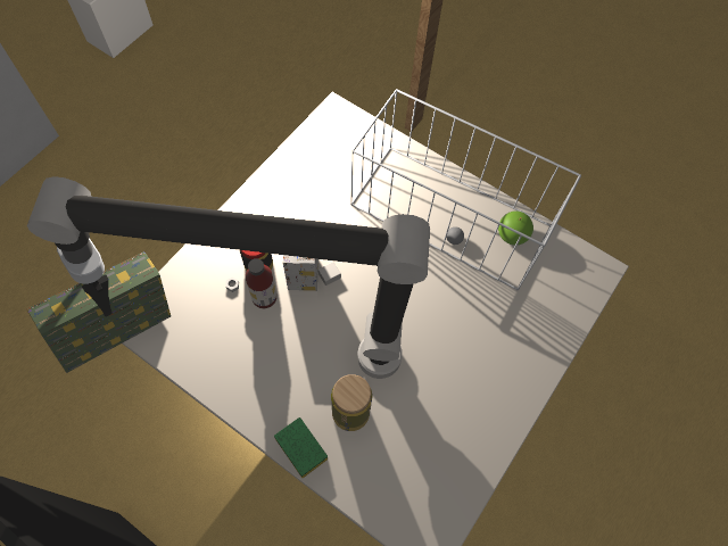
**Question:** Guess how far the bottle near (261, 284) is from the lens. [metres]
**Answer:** 1.26

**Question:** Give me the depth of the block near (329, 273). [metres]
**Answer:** 1.38

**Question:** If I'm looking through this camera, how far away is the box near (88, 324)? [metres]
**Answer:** 1.17

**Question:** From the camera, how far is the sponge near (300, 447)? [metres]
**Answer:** 1.21

